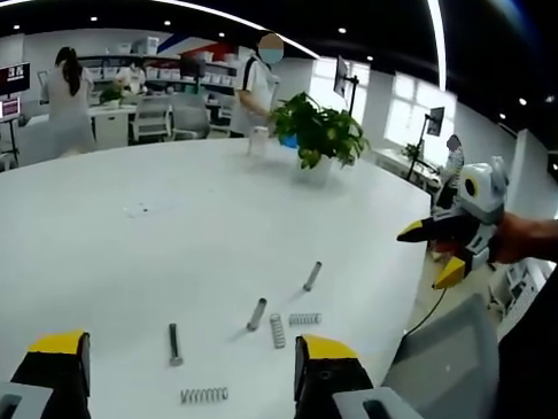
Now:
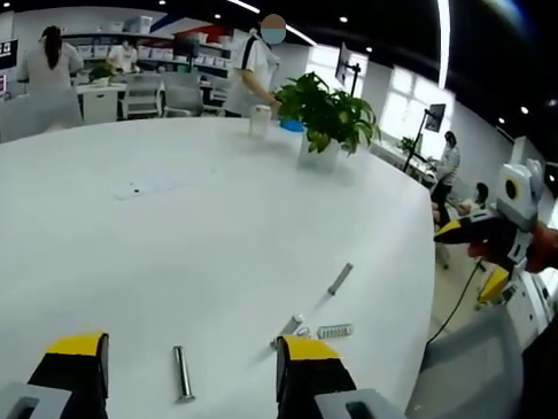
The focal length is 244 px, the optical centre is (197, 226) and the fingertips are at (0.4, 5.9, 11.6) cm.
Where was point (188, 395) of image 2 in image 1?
[178, 359]
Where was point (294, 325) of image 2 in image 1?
[261, 307]
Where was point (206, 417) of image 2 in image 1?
[191, 375]
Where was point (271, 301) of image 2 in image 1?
[252, 293]
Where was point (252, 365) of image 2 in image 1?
[230, 339]
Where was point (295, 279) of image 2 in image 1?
[275, 277]
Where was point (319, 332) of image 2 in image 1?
[290, 319]
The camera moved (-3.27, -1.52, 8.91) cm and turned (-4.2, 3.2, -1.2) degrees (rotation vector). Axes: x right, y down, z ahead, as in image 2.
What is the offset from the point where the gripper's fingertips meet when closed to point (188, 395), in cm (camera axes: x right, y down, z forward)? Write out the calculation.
Same point in image 1: (178, 359)
Lens distortion: too large to triangulate
Depth by eye ≈ 18.4 cm
Right of the camera ≈ -0.8 cm
Down from the camera ≈ 15.5 cm
From the fingertips = (right, down, depth) − fingertips = (-0.8, 15.5, 18.4) − (0.4, 5.9, 11.6) = (-1.2, 9.6, 6.8) cm
Would the fingertips close on that exact spot? no
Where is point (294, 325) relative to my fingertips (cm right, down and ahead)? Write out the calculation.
Same point in image 1: (261, 307)
Lens distortion: too large to triangulate
Depth by eye ≈ 21.0 cm
Right of the camera ≈ 9.4 cm
Down from the camera ≈ 9.6 cm
From the fingertips = (right, down, depth) − fingertips = (9.4, 9.6, 21.0) − (0.4, 5.9, 11.6) = (9.0, 3.7, 9.4) cm
Would the fingertips close on that exact spot? no
